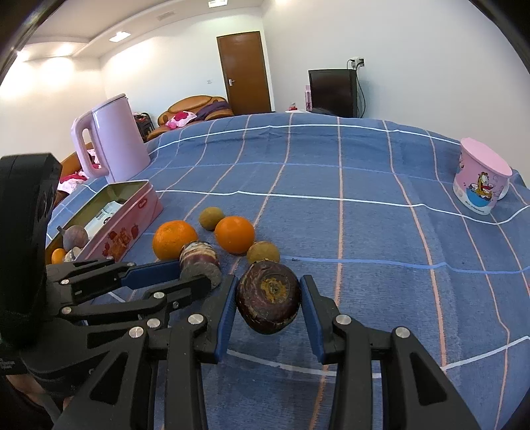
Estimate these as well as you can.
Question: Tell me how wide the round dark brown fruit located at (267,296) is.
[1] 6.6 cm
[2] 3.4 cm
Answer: [2] 3.4 cm

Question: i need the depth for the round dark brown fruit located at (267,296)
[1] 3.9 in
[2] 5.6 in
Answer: [1] 3.9 in

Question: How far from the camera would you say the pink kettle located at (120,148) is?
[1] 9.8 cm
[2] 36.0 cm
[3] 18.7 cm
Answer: [2] 36.0 cm

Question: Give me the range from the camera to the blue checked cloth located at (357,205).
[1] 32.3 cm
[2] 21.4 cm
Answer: [2] 21.4 cm

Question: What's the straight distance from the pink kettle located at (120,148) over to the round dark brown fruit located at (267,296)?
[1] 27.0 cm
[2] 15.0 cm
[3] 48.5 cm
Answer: [3] 48.5 cm

